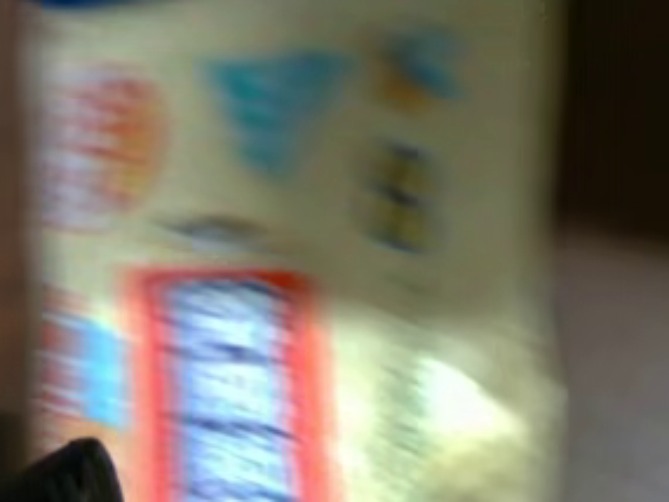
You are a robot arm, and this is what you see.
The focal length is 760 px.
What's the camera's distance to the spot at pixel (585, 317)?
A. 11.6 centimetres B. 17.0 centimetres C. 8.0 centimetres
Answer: B
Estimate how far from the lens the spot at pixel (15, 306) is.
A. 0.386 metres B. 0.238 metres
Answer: B
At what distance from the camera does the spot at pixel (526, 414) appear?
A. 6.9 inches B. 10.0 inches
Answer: A
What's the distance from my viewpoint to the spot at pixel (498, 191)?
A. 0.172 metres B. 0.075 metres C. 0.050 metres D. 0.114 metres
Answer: A
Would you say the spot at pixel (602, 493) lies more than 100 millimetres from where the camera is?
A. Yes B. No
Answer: A
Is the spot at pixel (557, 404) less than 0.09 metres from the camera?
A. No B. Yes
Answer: A
